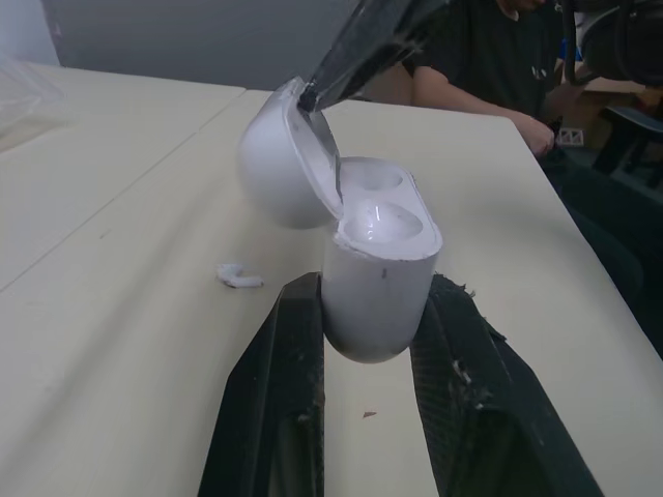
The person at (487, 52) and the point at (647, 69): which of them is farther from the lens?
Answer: The person at (487, 52) is further.
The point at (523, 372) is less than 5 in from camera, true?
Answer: yes
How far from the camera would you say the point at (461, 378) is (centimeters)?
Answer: Depth: 6.1 cm.
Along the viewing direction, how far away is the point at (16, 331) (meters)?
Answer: Estimated at 0.218 m.
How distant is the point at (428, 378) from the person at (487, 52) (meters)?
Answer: Just about 1.027 m.
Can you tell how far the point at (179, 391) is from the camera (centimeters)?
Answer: Somewhere near 19.7 cm.
